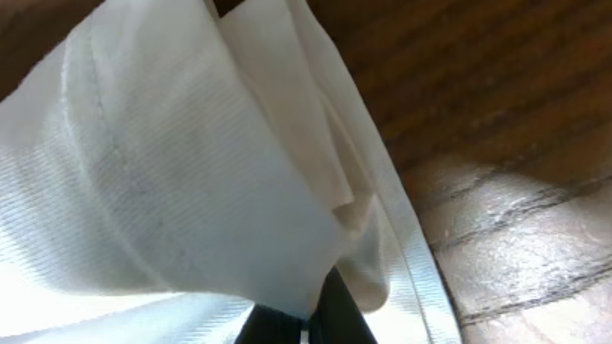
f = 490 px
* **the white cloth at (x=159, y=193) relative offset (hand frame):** Left 2.3 centimeters / up 2.8 centimeters / back 0.6 centimeters
